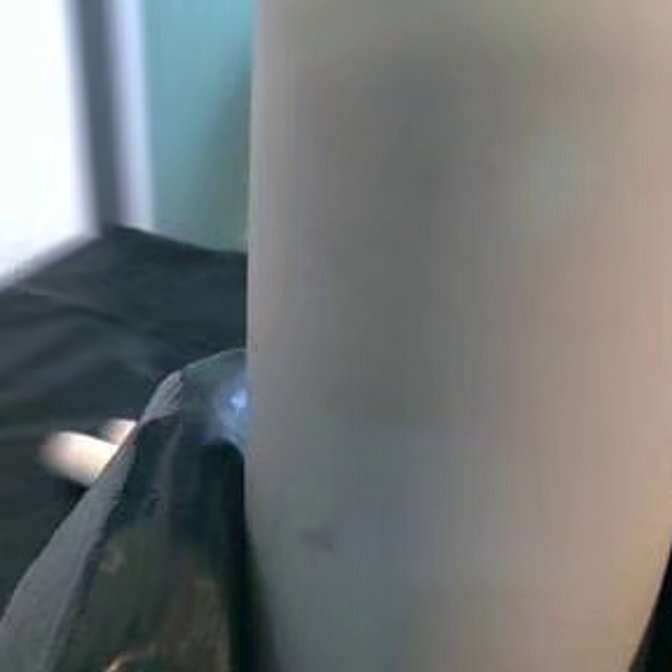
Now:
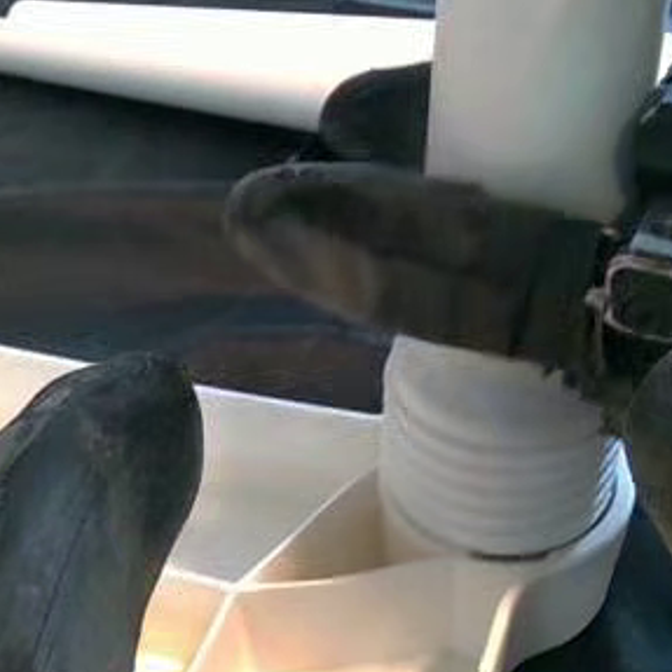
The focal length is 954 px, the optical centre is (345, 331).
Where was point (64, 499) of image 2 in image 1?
on the gripper
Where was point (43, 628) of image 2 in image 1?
on the gripper
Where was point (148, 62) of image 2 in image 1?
hidden
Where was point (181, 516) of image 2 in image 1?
on the gripper
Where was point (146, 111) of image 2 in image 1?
hidden
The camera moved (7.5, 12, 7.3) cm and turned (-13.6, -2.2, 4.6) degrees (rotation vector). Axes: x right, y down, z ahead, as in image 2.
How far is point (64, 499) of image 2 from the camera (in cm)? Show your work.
In image 1: it moves with the camera, so can't triangulate
Depth by eye ≈ 7.0 cm
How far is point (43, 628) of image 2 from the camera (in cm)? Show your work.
In image 1: it moves with the camera, so can't triangulate
Depth by eye ≈ 6.3 cm
